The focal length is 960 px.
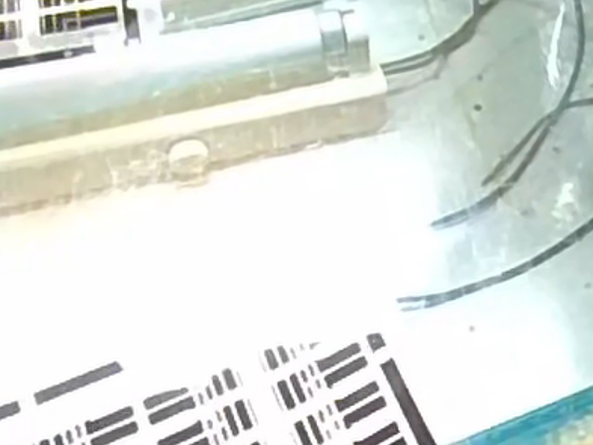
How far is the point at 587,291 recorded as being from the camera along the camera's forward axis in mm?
453

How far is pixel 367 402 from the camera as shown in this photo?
0.250m

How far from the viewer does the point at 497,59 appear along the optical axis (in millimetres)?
539

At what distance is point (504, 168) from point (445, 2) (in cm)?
12.3

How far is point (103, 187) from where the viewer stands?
481mm

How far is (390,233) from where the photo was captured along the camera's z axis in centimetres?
47.7

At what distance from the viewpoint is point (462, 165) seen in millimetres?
499

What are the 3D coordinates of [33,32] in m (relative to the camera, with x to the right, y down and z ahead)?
(-0.087, -0.064, 0.331)

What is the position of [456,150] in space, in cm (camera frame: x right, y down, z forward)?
(8.5, -3.8, 50.4)

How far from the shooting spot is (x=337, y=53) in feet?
1.548

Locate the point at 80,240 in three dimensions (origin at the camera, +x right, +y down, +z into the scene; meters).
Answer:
(-0.101, 0.008, 0.478)

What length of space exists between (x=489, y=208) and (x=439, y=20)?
0.442 ft

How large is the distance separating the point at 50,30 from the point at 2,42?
16 millimetres

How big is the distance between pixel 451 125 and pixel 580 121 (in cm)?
7.1

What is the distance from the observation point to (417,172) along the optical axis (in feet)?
1.628

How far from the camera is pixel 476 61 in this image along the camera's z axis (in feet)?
1.768
